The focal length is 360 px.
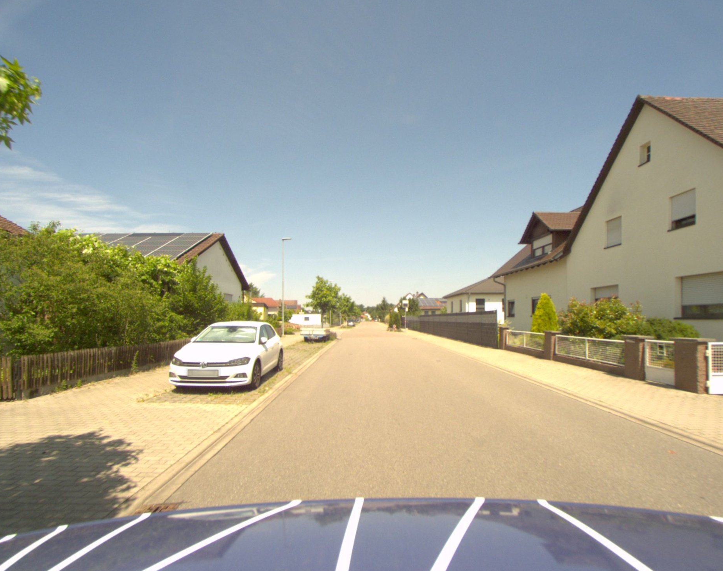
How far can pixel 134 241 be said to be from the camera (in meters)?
21.0

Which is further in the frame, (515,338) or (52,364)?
(515,338)

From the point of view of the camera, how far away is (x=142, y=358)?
31.9 feet

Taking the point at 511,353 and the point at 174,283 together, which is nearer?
the point at 511,353

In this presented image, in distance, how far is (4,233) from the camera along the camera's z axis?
899 cm

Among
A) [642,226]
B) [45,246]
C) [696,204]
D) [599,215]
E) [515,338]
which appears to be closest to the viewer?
[45,246]

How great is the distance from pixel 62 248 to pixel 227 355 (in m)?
4.70

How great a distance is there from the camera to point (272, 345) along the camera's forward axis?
30.4 feet

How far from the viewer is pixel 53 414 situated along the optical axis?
19.3 feet

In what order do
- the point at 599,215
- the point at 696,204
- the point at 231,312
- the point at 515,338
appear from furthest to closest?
the point at 231,312 → the point at 515,338 → the point at 599,215 → the point at 696,204

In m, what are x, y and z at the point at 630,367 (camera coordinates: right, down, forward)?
(6.40, 1.98, 8.33)

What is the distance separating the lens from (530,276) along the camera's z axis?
20624 millimetres

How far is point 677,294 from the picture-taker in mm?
11456

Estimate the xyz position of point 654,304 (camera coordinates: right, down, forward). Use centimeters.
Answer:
(1001, 69, 1219)

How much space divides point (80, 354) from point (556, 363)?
13.5 m

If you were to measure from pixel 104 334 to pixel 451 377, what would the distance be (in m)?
9.56

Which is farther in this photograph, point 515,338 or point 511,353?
point 515,338

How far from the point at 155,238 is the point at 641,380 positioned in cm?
2362

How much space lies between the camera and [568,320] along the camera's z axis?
38.2 feet

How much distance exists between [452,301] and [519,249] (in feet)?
73.6

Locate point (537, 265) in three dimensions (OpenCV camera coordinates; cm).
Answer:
(974, -102, 1995)

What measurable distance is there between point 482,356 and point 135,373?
449 inches

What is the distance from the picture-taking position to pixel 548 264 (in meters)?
18.8
